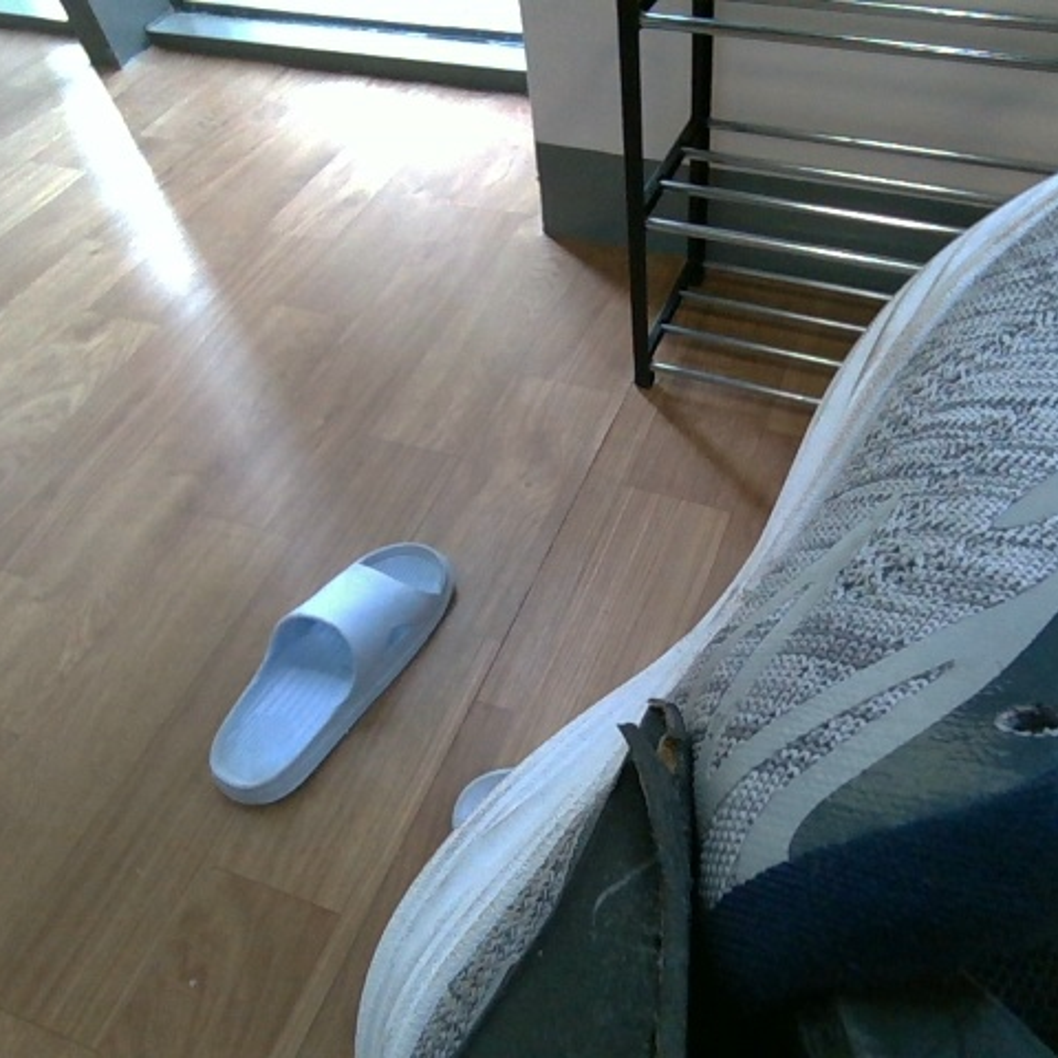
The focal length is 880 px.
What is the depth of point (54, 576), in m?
0.80
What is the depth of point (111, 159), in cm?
132.6
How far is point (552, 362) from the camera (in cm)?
93.2
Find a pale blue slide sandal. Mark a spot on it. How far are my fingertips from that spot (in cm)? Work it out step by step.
Where the fingertips would meet: pixel (689, 727), depth ≈ 10.2 cm
Pale blue slide sandal: pixel (344, 644), depth ≈ 70.6 cm
Forward = object depth − fingertip depth = 70.6 − 10.2 = 60.4 cm
Right of the fingertips ≈ -22.3 cm
Down from the fingertips ≈ 6.1 cm
Straight-line distance = √(forward² + right² + down²) = √(60.4² + (-22.3)² + 6.1²) = 64.7 cm
